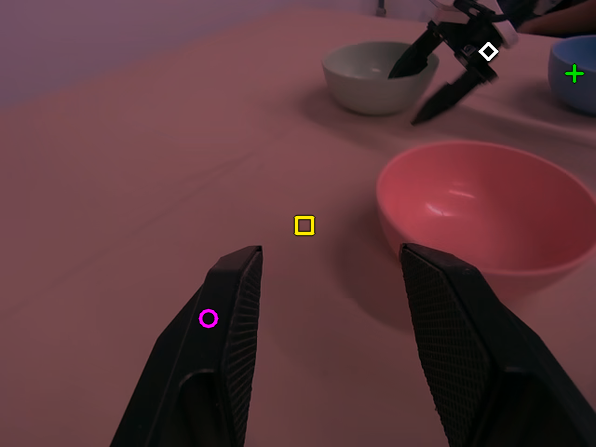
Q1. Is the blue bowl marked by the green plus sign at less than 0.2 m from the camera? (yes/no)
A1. No.

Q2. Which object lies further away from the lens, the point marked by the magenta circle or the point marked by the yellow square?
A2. point marked by the yellow square

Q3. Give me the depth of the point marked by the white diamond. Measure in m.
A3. 0.330

